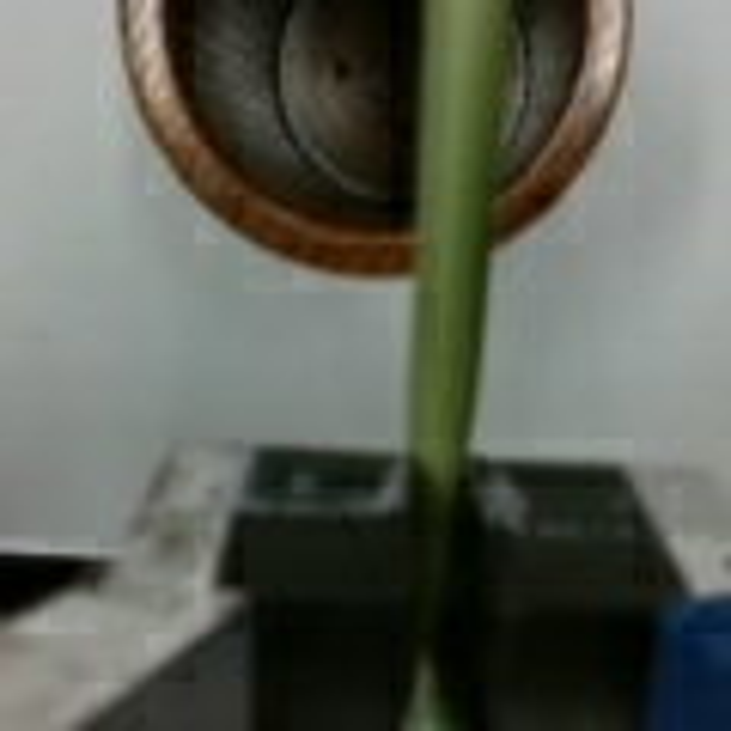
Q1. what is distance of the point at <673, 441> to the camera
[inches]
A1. 13 inches

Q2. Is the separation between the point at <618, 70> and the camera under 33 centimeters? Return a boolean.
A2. true

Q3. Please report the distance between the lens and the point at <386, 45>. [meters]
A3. 0.29 meters

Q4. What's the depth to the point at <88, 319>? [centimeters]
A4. 33 centimeters

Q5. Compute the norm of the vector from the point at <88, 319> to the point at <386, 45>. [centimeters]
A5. 14 centimeters

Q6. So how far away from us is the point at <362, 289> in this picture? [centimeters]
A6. 32 centimeters

